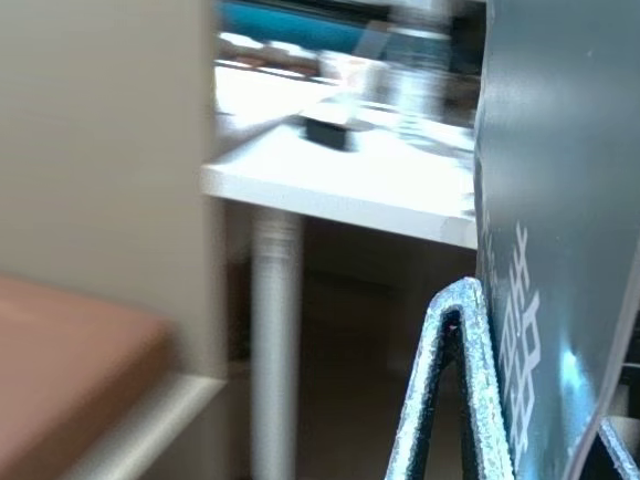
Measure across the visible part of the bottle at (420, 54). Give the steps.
Actual size ~ 8.8 cm
Edges: (388, 54), (449, 54)
Apparent size = 449 - 388 = 61 px
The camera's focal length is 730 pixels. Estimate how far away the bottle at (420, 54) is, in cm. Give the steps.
Distance from the camera = focal length * actual size / apparent size = 730 * 8.8 / 61 = 105.3 cm
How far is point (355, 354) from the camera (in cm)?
184.0
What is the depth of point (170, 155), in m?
0.84
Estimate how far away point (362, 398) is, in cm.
169.3
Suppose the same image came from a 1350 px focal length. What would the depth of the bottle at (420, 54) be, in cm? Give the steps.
Distance from the camera = focal length * actual size / apparent size = 1350 * 8.8 / 61 = 194.8 cm
